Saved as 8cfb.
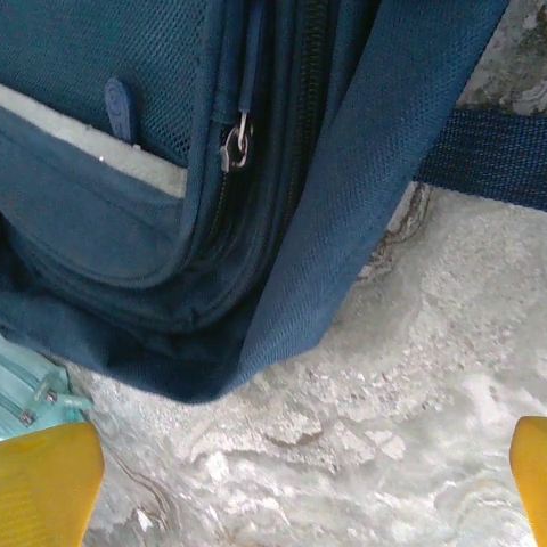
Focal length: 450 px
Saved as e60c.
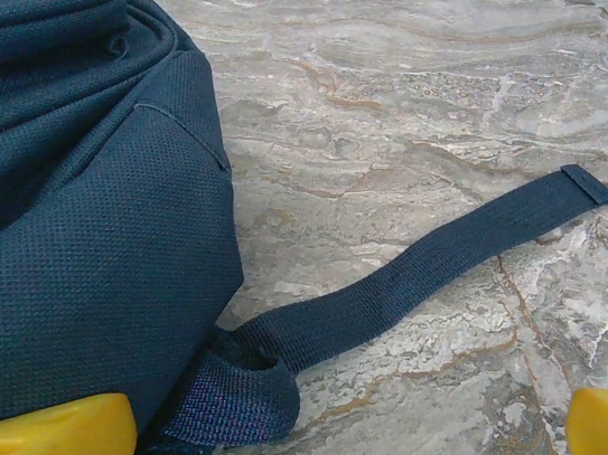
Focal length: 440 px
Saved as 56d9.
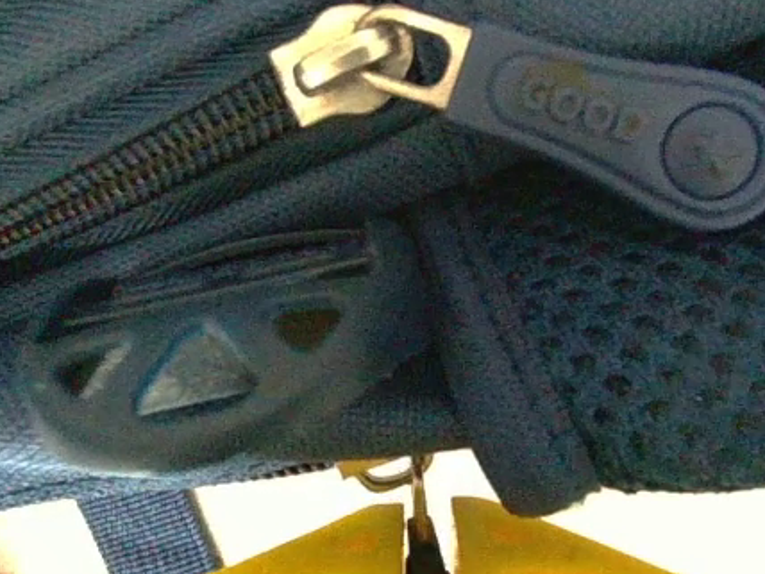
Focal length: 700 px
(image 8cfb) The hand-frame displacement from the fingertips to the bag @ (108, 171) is 7 centimetres to the left, 4 centimetres up and 8 centimetres forward.
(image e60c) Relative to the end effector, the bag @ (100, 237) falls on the left.
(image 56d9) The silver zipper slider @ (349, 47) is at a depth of 8 centimetres.
